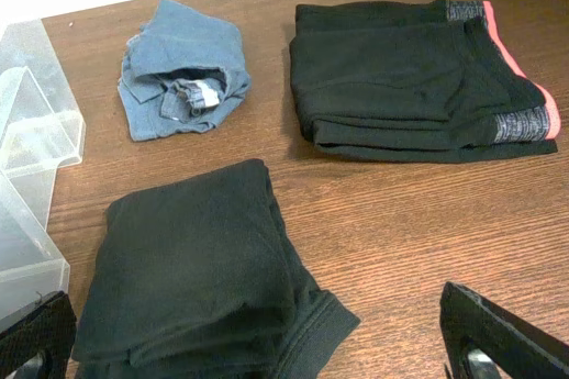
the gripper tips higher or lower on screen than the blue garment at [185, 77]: Lower.
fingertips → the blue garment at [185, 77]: 263 millimeters.
